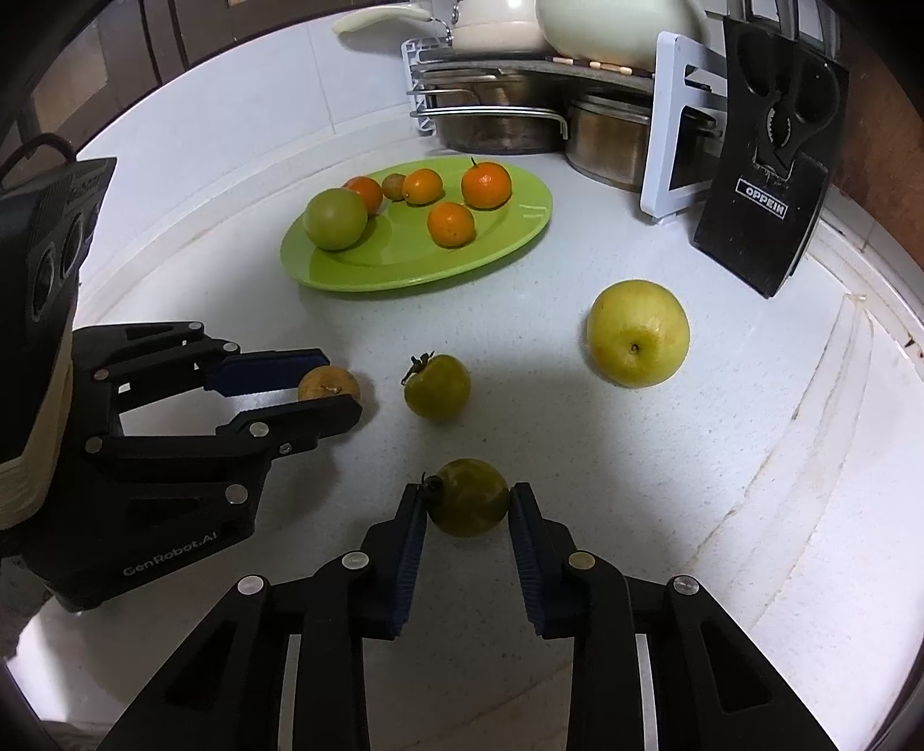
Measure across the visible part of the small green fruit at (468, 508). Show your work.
True size ≈ 2.7 cm
Edges: (464, 537), (476, 459)
Size in the image = √((476 - 464)² + (537 - 459)²) = 79 px
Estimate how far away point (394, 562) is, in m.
0.077
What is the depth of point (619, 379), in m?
0.152
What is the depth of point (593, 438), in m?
0.150
